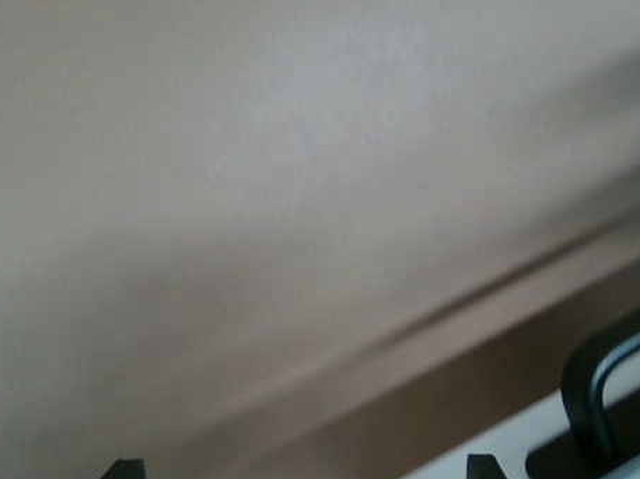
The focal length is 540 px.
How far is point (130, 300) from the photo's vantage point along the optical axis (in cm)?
28.7

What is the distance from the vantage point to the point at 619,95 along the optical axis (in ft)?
1.089

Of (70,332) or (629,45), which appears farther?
(629,45)

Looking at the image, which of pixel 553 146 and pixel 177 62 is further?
pixel 553 146

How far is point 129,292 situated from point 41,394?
2.72 inches

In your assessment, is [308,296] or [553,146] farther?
[553,146]

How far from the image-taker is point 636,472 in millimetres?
166

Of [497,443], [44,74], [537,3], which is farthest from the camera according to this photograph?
[537,3]

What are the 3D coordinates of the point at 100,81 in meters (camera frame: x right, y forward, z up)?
(-0.109, 0.277, 0.078)

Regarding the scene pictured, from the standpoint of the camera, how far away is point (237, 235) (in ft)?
0.967

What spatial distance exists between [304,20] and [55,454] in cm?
26.4

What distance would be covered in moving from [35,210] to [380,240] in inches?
7.07

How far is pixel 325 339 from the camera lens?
0.308m

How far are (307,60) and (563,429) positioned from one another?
21.7 centimetres

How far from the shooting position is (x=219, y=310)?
0.296 metres

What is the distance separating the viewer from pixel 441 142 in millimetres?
312

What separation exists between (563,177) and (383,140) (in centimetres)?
11.8

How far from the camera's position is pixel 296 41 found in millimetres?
293

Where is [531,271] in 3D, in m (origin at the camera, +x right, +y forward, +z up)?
(0.131, 0.329, -0.020)

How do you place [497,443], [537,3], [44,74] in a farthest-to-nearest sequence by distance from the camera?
[537,3]
[44,74]
[497,443]

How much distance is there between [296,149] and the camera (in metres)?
0.297

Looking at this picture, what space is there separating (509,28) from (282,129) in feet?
0.480

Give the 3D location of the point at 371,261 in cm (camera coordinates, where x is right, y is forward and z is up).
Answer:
(3.0, 31.0, -1.3)
